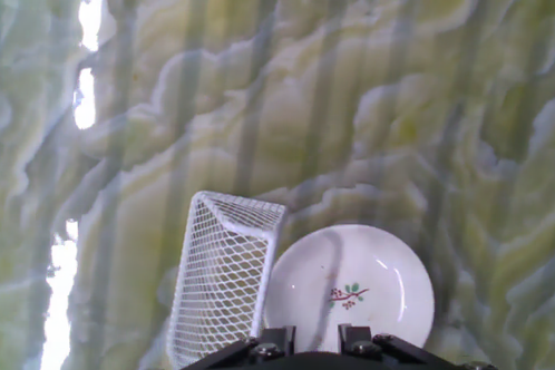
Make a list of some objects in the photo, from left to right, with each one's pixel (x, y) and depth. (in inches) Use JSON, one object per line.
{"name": "white mesh basket", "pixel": [230, 244], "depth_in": 12.3}
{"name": "white plate", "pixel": [363, 275], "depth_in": 12.4}

